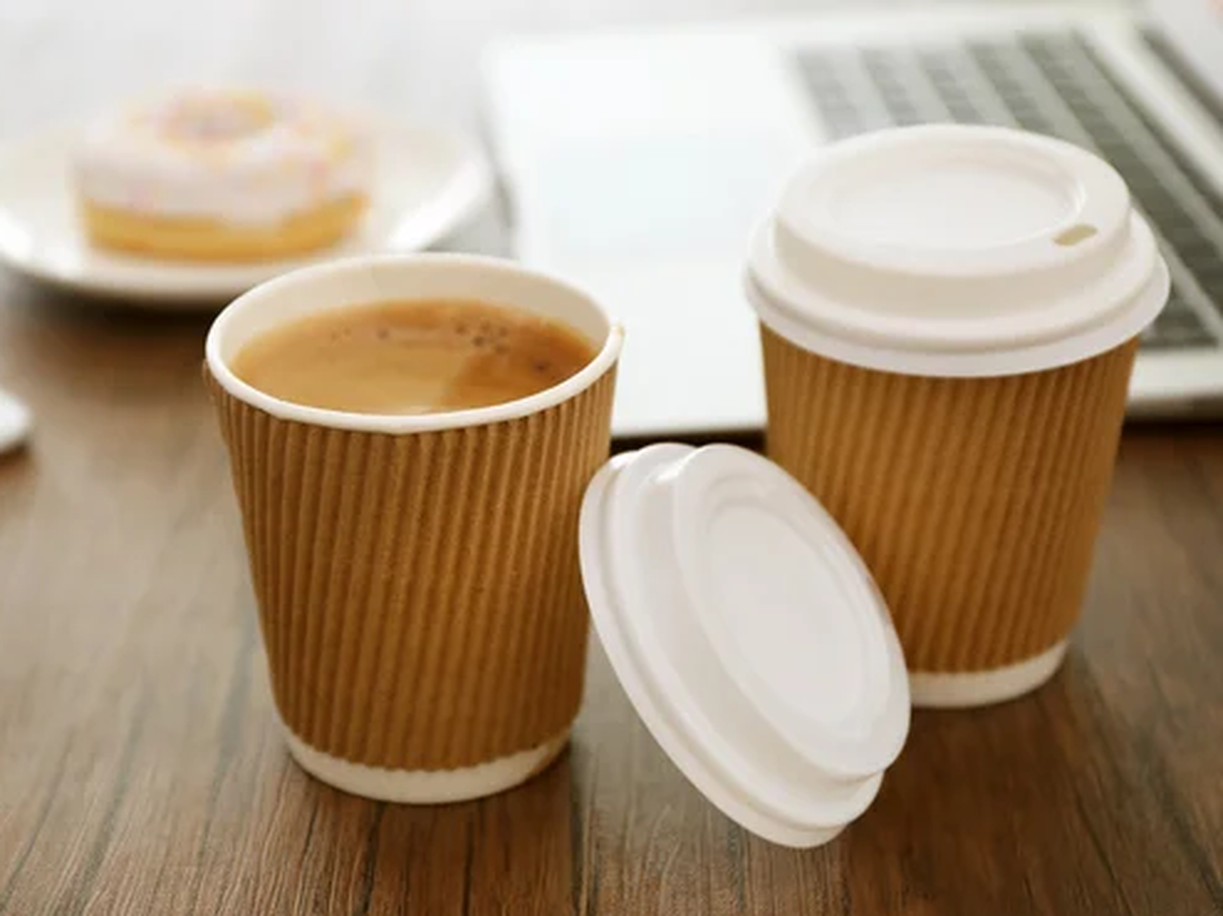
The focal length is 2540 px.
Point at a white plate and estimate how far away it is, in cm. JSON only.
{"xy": [63, 256], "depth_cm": 71.5}
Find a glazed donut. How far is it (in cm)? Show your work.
Pixel: (221, 177)
Opposite edges: (75, 179), (367, 177)
Apparent size = √((367 - 75)² + (179 - 177)²) = 292 px
Physical size ≈ 8.1 cm
Distance = focal length · physical size / apparent size = 2540 · 8.1 / 292 = 70.5 cm
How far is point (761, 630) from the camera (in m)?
0.486
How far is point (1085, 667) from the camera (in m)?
0.546
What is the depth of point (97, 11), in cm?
99.1
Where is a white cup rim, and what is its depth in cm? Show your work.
Pixel: (414, 419)
Opposite edges: (206, 350), (622, 345)
Apparent size = √((622 - 206)² + (350 - 345)²) = 416 px
Physical size ≈ 7.8 cm
Distance = focal length · physical size / apparent size = 2540 · 7.8 / 416 = 47.6 cm
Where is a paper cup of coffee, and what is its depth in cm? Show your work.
Pixel: (956, 380)
Opposite edges: (937, 127), (986, 701)
Apparent size = √((986 - 937)² + (701 - 127)²) = 576 px
Physical size ≈ 11.4 cm
Distance = focal length · physical size / apparent size = 2540 · 11.4 / 576 = 50.3 cm
